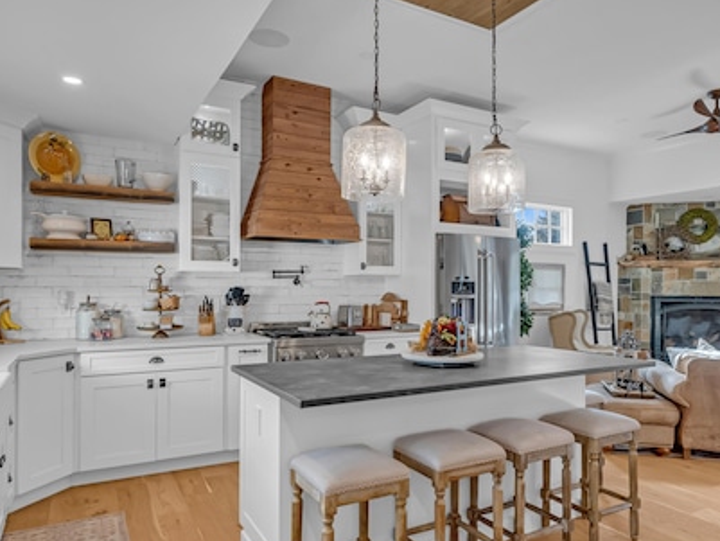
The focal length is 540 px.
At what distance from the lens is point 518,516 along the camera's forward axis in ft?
7.50

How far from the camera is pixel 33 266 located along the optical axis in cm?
395

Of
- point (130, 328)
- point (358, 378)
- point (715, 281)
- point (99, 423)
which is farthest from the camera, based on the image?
point (715, 281)

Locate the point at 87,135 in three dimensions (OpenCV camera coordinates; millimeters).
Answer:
(-1970, -973, 4094)

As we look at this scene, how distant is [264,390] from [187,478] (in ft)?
5.50

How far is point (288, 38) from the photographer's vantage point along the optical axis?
367 cm

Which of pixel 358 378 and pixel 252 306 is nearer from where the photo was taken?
pixel 358 378

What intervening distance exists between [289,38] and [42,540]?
10.5 feet

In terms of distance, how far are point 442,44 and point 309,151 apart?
4.37 ft

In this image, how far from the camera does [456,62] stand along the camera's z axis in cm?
403

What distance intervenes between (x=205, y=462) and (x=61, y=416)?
3.30 ft

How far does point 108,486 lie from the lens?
11.6ft

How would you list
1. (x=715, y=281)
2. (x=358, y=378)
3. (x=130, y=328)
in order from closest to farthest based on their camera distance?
(x=358, y=378) < (x=130, y=328) < (x=715, y=281)

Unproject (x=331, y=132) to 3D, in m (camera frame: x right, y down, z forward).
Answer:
(-0.24, -1.20, 4.78)

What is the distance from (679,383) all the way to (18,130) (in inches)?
191

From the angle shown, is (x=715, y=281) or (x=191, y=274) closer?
(x=191, y=274)

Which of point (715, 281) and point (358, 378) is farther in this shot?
point (715, 281)

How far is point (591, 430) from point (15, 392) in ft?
9.86

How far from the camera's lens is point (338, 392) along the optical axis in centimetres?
201

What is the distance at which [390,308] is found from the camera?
15.7 feet

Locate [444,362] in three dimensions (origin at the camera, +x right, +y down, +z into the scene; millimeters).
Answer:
(402, 433, 2536)

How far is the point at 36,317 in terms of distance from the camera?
3.93 m

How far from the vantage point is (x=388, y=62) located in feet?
13.3
